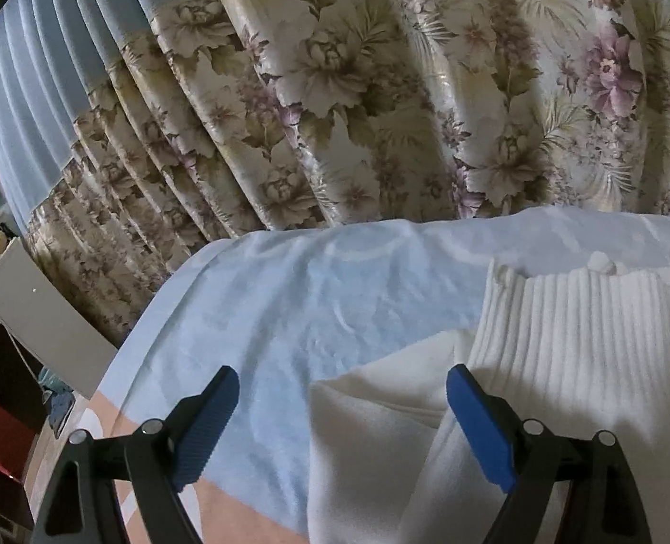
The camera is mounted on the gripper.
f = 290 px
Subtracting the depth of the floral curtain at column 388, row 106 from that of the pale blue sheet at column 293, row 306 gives -18.3 centimetres.
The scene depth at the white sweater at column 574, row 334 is 11.0 centimetres.
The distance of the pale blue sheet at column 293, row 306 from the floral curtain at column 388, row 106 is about 35.6 centimetres.
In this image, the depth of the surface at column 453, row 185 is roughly 43.0 centimetres.
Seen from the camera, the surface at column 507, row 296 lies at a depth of 14.4 centimetres.
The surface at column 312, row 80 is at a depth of 31.6 centimetres.
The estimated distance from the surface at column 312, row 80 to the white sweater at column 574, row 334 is 37.6 centimetres.
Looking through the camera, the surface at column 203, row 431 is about 7.6 centimetres away.
